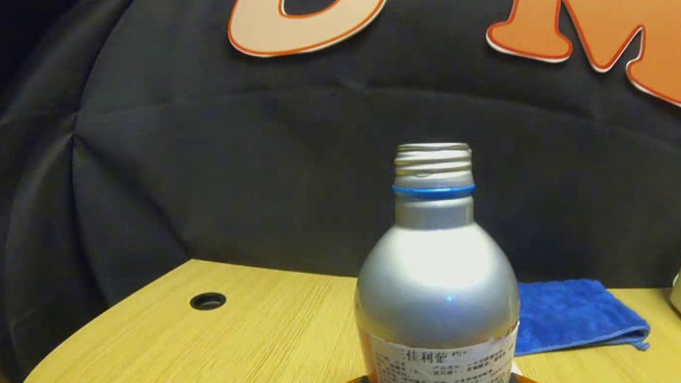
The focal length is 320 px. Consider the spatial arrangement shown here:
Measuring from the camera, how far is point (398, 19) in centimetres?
32.5

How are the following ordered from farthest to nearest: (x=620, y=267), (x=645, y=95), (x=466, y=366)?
(x=620, y=267) > (x=645, y=95) > (x=466, y=366)

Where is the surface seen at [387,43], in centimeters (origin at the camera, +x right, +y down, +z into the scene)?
(4.0, -20.0, 33.5)

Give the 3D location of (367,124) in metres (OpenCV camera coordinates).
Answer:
(0.027, -0.089, 0.363)

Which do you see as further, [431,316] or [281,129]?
[281,129]

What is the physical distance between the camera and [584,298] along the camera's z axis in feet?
0.88

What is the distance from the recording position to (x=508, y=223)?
348 millimetres

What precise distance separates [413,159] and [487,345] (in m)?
0.07

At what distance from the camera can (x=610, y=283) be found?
32.9 centimetres

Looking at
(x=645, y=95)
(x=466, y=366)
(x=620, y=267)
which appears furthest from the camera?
(x=620, y=267)

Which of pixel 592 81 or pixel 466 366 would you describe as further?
pixel 592 81

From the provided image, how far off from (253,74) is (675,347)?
64.9 cm

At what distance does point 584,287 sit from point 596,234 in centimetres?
8.8

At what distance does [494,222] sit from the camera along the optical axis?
352 millimetres

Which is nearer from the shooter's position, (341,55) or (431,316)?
(431,316)

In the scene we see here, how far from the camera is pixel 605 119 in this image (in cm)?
28.3

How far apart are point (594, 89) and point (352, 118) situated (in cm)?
30.2

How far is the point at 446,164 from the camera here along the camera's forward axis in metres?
0.09

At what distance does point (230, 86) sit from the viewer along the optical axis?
389 mm

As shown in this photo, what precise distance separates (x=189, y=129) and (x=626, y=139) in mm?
590

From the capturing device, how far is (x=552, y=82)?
294mm

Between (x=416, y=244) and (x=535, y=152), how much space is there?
0.32 metres

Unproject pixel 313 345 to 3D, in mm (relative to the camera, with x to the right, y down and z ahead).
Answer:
(-33, 159, 265)
